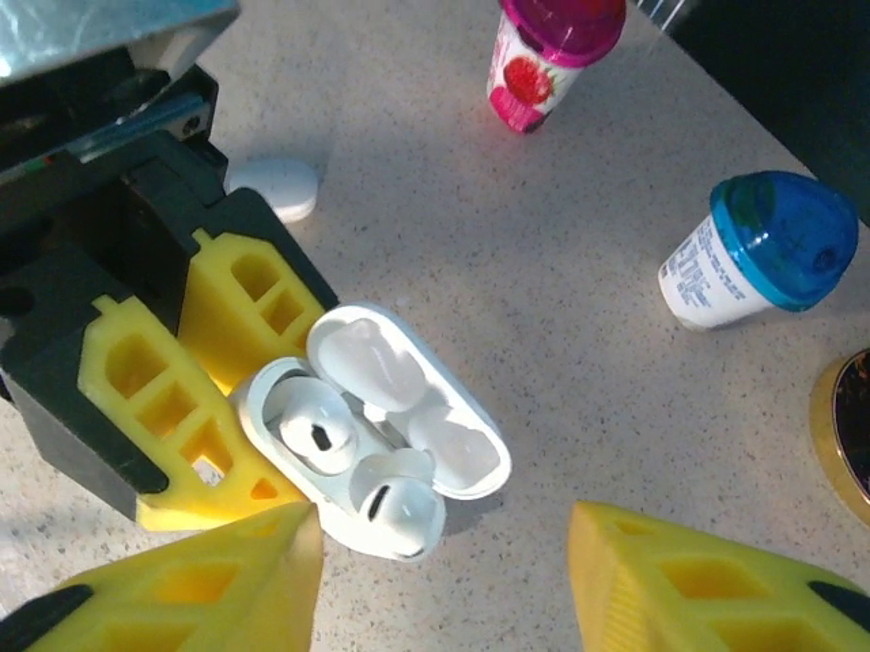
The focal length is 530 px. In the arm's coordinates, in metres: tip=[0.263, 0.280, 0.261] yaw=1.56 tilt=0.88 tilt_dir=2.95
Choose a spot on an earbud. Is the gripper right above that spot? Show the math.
Earbud: pixel (318, 424)
Going straight down, the gripper lands at: (421, 533)
Gap right in the picture ~ -0.023 m
Gap up in the picture ~ 0.022 m
Picture right, in the arm's axes = (cos(yaw), sin(yaw)) = (cos(1.56), sin(1.56)) = (0.011, 1.000)
Picture up, in the arm's axes = (-sin(yaw), cos(yaw)) = (-1.000, 0.011)
Move = gap right * picture right + gap up * picture up = -0.023 * (0.011, 1.000) + 0.022 * (-1.000, 0.011) = (-0.022, -0.023) m
Target = tip + move = (0.263, 0.280) + (-0.022, -0.023) = (0.241, 0.257) m
Length of the move = sqrt((-0.022)**2 + (-0.023)**2) = 0.032 m
Lined up (within 0.02 m)? 0.032 >= 0.02, so no
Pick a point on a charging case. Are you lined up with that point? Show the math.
Charging case: pixel (424, 435)
Going straight down, the gripper lands at: (421, 533)
Gap right in the picture ~ 0.002 m
Gap up in the picture ~ 0.022 m
Picture right, in the arm's axes = (cos(yaw), sin(yaw)) = (cos(1.56), sin(1.56)) = (0.011, 1.000)
Picture up, in the arm's axes = (-sin(yaw), cos(yaw)) = (-1.000, 0.011)
Move = gap right * picture right + gap up * picture up = 0.002 * (0.011, 1.000) + 0.022 * (-1.000, 0.011) = (-0.022, 0.002) m
Target = tip + move = (0.263, 0.280) + (-0.022, 0.002) = (0.241, 0.282) m
Length of the move = sqrt((-0.022)**2 + 0.002**2) = 0.022 m
Lined up (within 0.02 m)? 0.022 >= 0.02, so no
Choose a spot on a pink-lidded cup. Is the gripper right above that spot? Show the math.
Pink-lidded cup: pixel (548, 40)
Going straight down, the gripper lands at: (421, 533)
Gap right in the picture ~ 0.107 m
Gap up in the picture ~ 0.321 m
Picture right, in the arm's axes = (cos(yaw), sin(yaw)) = (cos(1.56), sin(1.56)) = (0.011, 1.000)
Picture up, in the arm's axes = (-sin(yaw), cos(yaw)) = (-1.000, 0.011)
Move = gap right * picture right + gap up * picture up = 0.107 * (0.011, 1.000) + 0.321 * (-1.000, 0.011) = (-0.320, 0.111) m
Target = tip + move = (0.263, 0.280) + (-0.320, 0.111) = (-0.057, 0.391) m
Length of the move = sqrt((-0.320)**2 + 0.111**2) = 0.339 m
Lined up (within 0.02 m)? 0.339 >= 0.02, so no
